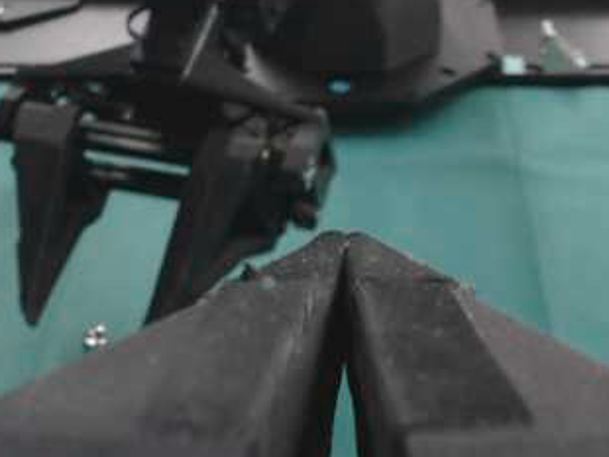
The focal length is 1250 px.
### Depth to the point at column 456, row 91, please. Use a full sentence.
From the viewpoint of this photo, the point at column 456, row 91 is 67.7cm away.

### Where along the depth axis is the point at column 529, row 387, counting from the camera? Use a full sentence.
The point at column 529, row 387 has a depth from the camera of 6.9cm.

### How far away does the point at column 572, row 81 sit from the point where this was shot? Use a full sentence.
The estimated depth of the point at column 572, row 81 from the camera is 69.9cm.

### closer to camera: the point at column 114, row 116 or the point at column 95, row 230? Use a full sentence.
The point at column 114, row 116 and the point at column 95, row 230 differ in depth, and the closer of them is the point at column 114, row 116.

### which of the point at column 564, row 38 and the point at column 574, row 263 does the camera see from farther away
Use a full sentence.
Between the point at column 564, row 38 and the point at column 574, row 263, the object deeper in the scene is the point at column 564, row 38.

